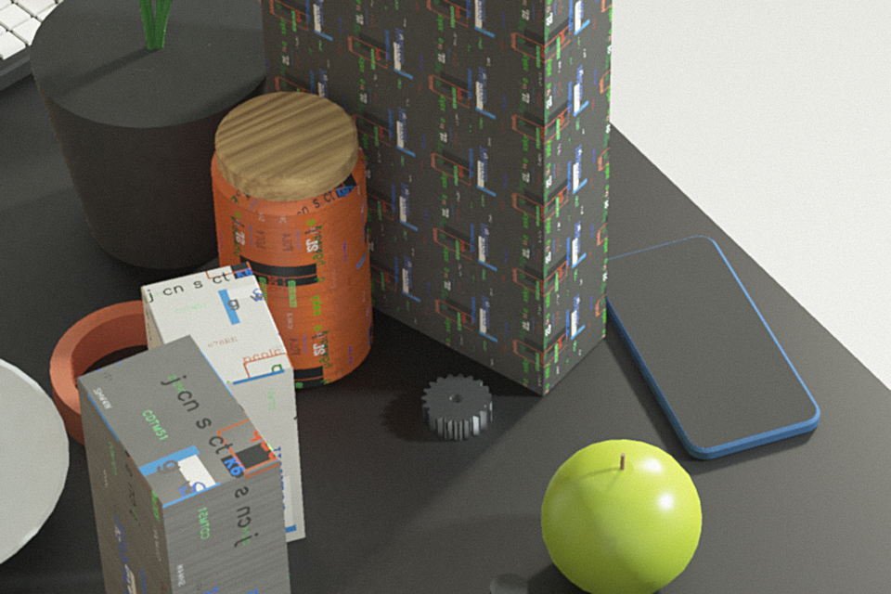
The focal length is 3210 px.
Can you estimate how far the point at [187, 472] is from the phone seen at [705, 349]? The point at [187, 472] lies at a distance from the phone seen at [705, 349] of about 39cm.
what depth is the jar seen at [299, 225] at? Along the camera's viewing axis, the jar seen at [299, 225] is 165cm out.
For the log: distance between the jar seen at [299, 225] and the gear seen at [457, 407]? Straight-line distance, the jar seen at [299, 225] to the gear seen at [457, 407]: 14cm.
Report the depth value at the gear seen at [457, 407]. Relative to the camera, the gear seen at [457, 407] sits at a depth of 171cm.
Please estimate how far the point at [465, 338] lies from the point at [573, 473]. The segment joining the point at [465, 338] and the point at [573, 473] has a length of 17cm.
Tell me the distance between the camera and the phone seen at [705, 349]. Judging by eye, the phone seen at [705, 349] is 174cm from the camera.
